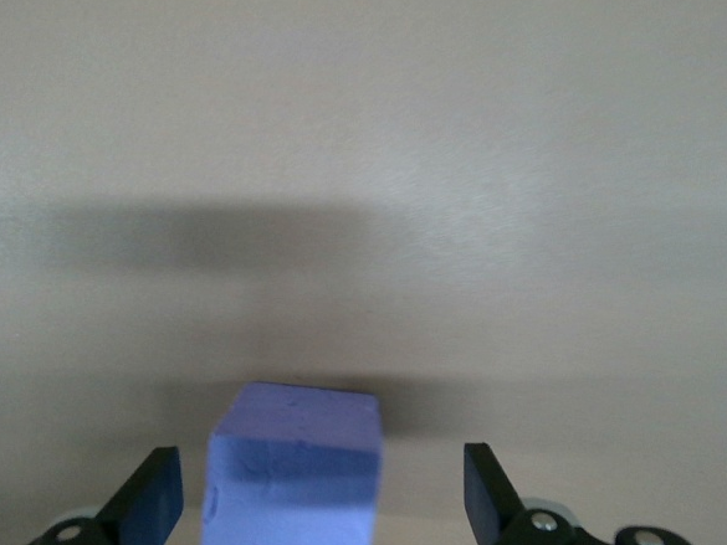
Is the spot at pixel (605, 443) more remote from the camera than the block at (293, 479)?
yep

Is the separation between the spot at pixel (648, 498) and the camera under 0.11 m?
nope

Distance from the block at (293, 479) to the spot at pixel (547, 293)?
approximately 13.5 cm

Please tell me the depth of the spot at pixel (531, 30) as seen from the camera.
approximately 20.8 cm

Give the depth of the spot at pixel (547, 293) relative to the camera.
approximately 21.9 cm

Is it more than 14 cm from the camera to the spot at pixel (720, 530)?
yep

